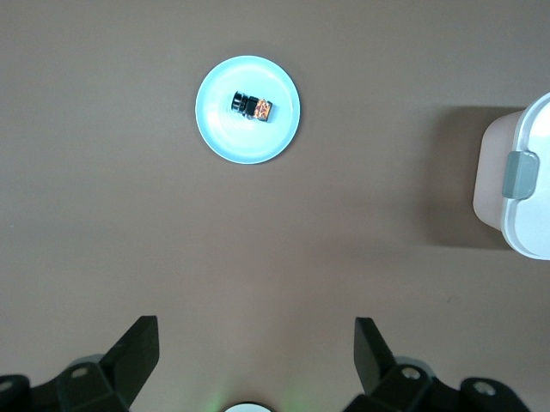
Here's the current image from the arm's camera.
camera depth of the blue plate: 60.7 cm.
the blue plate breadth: 18.6 cm.
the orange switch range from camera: 57.1 cm.
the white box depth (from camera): 45.9 cm.
